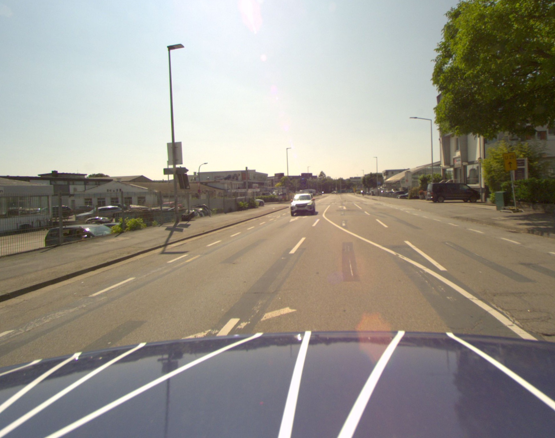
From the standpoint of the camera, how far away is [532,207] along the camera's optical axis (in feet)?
39.1

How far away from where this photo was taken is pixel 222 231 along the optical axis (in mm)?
13763

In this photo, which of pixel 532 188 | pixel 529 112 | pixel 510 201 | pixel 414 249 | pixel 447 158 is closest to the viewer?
pixel 414 249

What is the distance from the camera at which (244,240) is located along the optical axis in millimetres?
10463

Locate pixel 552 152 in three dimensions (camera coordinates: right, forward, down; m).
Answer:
(25.85, 22.62, -6.13)

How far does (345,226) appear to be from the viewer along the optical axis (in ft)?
40.3

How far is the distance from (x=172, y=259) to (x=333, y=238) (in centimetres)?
503

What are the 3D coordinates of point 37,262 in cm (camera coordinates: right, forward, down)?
(-607, 800, 106)

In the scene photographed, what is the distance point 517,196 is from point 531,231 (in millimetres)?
5422

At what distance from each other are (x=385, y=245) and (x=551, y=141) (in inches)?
1107

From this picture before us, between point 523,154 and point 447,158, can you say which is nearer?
point 523,154

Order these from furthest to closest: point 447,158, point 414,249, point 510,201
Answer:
1. point 447,158
2. point 510,201
3. point 414,249

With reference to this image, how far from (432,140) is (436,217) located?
1725cm

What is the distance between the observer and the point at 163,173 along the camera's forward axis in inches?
596

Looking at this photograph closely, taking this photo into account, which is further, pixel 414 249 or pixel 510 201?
pixel 510 201

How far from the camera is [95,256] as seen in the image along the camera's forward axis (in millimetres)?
8625

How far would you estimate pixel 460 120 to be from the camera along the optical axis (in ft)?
34.7

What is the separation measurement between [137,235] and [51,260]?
12.5 feet

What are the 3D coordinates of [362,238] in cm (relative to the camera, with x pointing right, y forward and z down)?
(289, 902, 65)

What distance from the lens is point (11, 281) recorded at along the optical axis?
21.4 ft

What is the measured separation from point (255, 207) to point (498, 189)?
22.9m

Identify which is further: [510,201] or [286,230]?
[510,201]

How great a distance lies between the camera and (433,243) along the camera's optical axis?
7.92 meters
